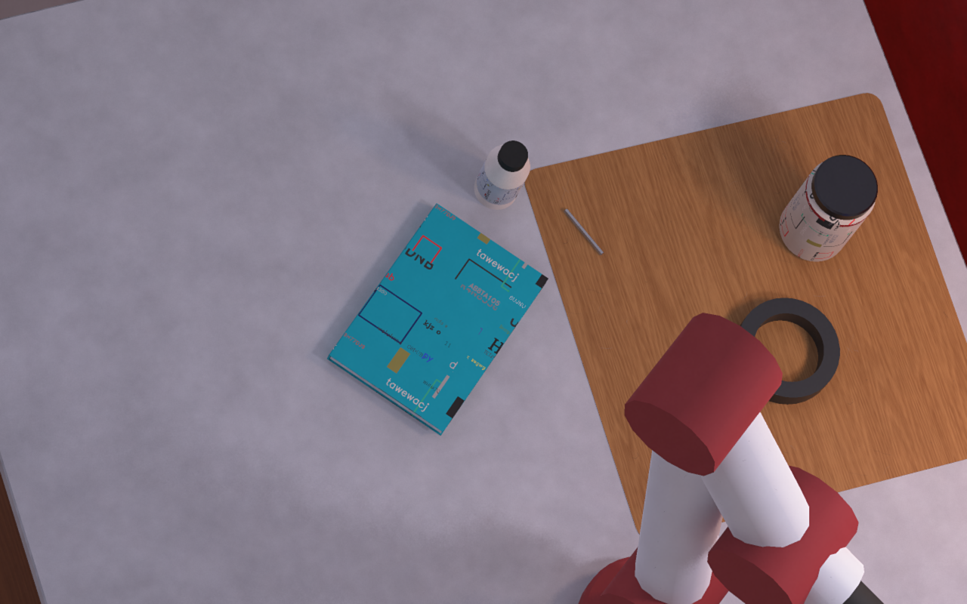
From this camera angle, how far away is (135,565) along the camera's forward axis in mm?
3813

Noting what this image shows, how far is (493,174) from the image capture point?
393.9 centimetres

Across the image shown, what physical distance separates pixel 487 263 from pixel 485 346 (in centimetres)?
9.3

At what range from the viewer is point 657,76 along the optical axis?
409.4 cm

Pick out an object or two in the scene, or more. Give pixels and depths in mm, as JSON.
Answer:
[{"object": "book", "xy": [437, 318], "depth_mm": 3942}, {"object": "jar", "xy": [829, 208], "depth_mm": 3926}]

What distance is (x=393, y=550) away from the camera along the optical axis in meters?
3.867

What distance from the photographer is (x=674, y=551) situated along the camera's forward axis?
11.715 ft

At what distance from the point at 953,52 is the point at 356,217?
3.260 feet

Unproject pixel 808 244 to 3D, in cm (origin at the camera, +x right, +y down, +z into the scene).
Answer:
(34.3, -6.1, 401.0)

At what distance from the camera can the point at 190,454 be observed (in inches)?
151.99

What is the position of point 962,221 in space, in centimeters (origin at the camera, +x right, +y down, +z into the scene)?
(59.9, -10.0, 474.7)

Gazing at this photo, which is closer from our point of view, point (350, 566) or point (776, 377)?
point (776, 377)

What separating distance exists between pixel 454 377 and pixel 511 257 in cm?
14.9

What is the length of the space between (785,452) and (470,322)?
0.358 meters

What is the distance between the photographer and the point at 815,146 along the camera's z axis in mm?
4100

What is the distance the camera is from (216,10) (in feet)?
13.208

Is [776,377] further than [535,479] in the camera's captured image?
No
